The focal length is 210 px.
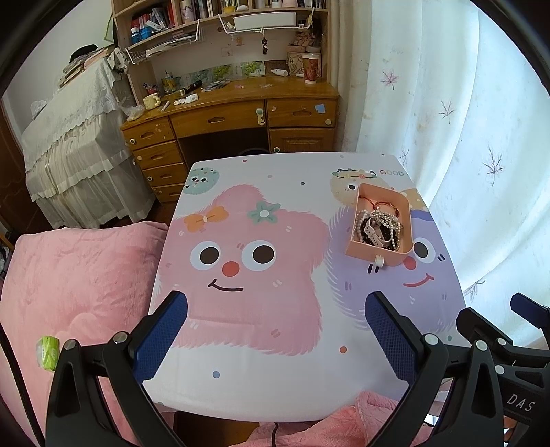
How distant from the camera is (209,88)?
973mm

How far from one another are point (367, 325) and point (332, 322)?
0.211ft

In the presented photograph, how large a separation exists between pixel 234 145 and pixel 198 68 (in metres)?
0.655

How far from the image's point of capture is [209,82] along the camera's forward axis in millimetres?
1153

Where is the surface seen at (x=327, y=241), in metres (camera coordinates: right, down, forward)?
(0.110, 0.018, 0.424)

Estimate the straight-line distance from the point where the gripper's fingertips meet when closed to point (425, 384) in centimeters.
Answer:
10.3

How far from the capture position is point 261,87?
2.957 ft

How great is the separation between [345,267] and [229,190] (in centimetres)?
34.3

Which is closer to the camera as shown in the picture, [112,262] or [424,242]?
[424,242]

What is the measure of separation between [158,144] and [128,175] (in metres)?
0.344

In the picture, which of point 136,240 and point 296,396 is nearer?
point 296,396

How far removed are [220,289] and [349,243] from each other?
10.03 inches

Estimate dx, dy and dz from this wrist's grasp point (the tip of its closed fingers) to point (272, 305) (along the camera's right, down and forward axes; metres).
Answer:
(-0.003, 0.092, 0.226)

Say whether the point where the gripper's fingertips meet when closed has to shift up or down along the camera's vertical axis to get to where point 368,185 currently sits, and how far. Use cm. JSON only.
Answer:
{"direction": "up", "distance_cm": 14.7}

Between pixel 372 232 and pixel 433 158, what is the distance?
0.990 feet

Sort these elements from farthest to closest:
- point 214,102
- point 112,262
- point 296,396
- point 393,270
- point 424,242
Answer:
point 214,102 → point 112,262 → point 424,242 → point 393,270 → point 296,396

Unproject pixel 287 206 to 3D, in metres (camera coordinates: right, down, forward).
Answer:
(0.033, -0.061, 0.488)

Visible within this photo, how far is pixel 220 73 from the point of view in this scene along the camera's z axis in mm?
1110

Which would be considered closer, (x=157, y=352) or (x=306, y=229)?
(x=157, y=352)

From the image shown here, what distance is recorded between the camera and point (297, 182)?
0.535 metres

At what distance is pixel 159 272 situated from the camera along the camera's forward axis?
1.335 ft

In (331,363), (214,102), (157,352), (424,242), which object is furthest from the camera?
(214,102)

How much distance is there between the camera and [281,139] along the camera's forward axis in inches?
39.74

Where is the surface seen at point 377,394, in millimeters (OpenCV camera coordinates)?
(170, 264, 240)

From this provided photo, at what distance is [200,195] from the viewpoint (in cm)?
53.4

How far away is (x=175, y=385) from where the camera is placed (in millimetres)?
270

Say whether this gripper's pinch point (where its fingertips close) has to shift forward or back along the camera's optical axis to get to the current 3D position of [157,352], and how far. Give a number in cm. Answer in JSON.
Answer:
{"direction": "back", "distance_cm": 5.8}
